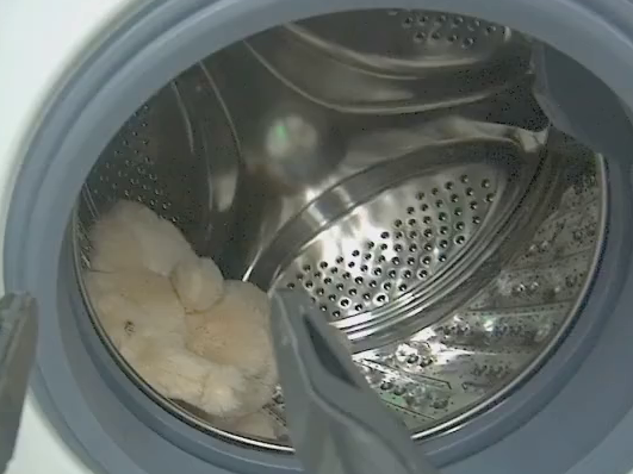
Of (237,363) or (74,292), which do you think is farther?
(237,363)

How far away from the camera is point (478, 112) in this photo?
65.5cm

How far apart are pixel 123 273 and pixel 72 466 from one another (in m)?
0.173

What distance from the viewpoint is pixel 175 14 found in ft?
0.744

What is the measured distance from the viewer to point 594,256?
14.13 inches

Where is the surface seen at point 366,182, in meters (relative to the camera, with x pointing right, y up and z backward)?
(0.047, 0.057, -0.664)

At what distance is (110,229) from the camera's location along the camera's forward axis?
459 mm

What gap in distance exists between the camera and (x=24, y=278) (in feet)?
0.854

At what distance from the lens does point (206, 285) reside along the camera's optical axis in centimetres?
47.0

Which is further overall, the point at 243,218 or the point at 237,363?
the point at 243,218

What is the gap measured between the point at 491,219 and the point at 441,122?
0.123m

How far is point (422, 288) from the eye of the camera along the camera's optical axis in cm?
71.1

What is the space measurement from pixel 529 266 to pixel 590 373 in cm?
29.5

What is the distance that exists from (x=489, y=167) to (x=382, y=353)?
0.228 metres

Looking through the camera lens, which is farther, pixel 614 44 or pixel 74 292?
pixel 74 292

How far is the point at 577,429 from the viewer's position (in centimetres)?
34.2

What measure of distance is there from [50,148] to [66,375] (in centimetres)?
12.2

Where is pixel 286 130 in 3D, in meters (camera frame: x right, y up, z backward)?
(-0.036, 0.111, -0.630)

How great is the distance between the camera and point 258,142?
63.0 cm

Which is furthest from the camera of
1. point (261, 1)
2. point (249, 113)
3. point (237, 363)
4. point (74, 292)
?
point (249, 113)

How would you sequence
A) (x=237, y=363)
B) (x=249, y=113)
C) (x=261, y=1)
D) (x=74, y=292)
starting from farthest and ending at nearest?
(x=249, y=113) > (x=237, y=363) > (x=74, y=292) > (x=261, y=1)

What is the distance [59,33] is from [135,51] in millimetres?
32

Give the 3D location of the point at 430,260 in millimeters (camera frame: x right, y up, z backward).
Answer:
(120, -27, -704)
